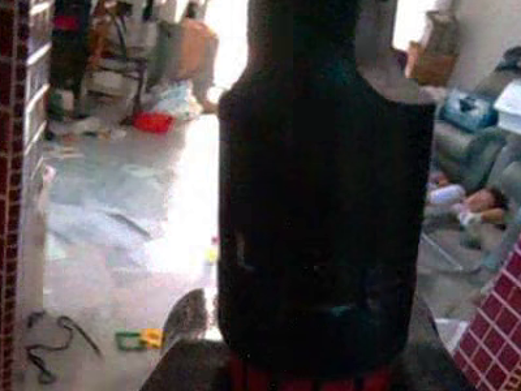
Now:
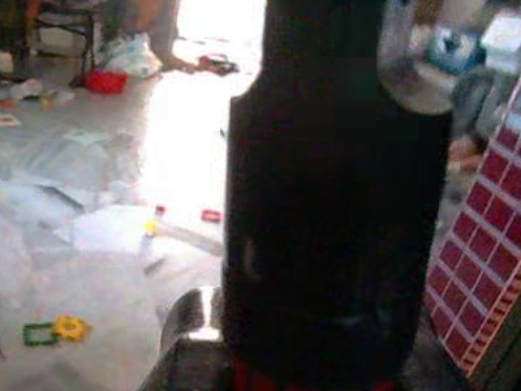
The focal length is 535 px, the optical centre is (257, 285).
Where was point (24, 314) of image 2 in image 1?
[113, 324]
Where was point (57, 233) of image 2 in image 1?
[130, 256]
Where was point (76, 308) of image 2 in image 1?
[155, 321]
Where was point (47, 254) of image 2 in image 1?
[124, 274]
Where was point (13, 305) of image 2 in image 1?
[104, 315]
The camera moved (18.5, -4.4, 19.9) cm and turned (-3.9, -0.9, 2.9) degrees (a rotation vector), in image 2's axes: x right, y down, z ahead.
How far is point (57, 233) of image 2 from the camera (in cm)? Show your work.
Same point in image 1: (130, 256)
Lens distortion: small
Without the rotation = (130, 256) rotated by (3.9, 0.9, -2.9) degrees = (136, 226)
Shift in x = 136 - 57 = 79 px
Pixels from centre = 136 - 257 = -121 px
Depth = (focal length * move right - pixels from centre * move ahead) / shift = (535 * 18.5 - (-121) * 19.9) / 79 = (9897.5 - (-2407.9)) / 79 = 12305.4 / 79 = 155.8 cm
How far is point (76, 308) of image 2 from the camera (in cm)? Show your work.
Same point in image 1: (155, 321)
Lens distortion: small
Without the rotation = (155, 321) rotated by (3.9, 0.9, -2.9) degrees = (165, 289)
Shift in x = 165 - 76 = 89 px
Pixels from centre = 165 - 257 = -92 px
Depth = (focal length * move right - pixels from centre * move ahead) / shift = (535 * 18.5 - (-92) * 19.9) / 89 = (9897.5 - (-1830.8)) / 89 = 11728.3 / 89 = 131.8 cm
